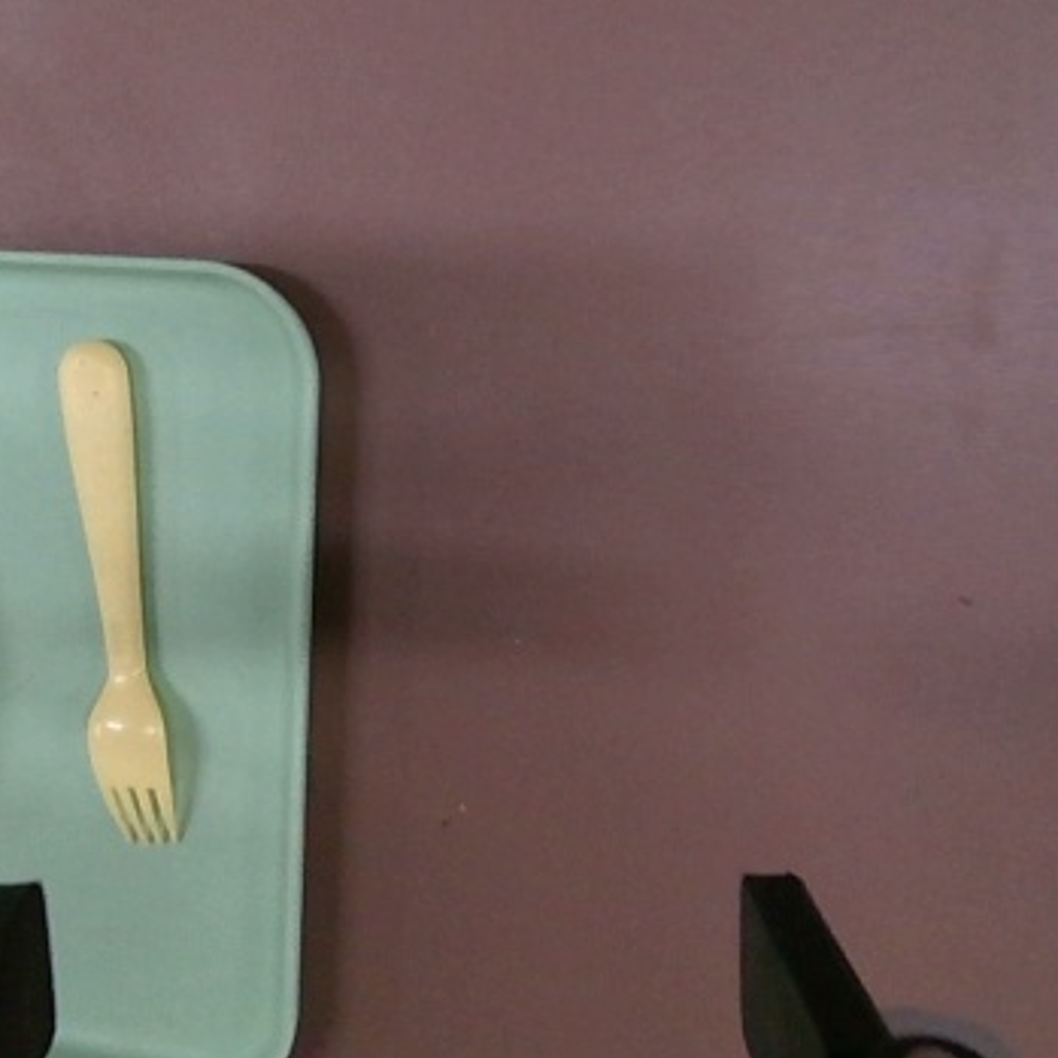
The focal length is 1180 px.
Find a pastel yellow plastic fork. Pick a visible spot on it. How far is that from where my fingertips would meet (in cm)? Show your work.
Where the fingertips would meet: at (397, 895), depth ≈ 16.4 cm
Pastel yellow plastic fork: at (98, 416), depth ≈ 35.0 cm
Ahead = object depth − fingertip depth = 35.0 − 16.4 = 18.6 cm
Right of the fingertips ≈ -10.2 cm
Down from the fingertips ≈ -7.5 cm
Distance = √(ahead² + right² + down²) = √(18.6² + (-10.2)² + (-7.5)²) = 22.5 cm
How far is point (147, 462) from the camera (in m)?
0.354
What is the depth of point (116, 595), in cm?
35.8
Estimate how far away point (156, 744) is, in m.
0.361
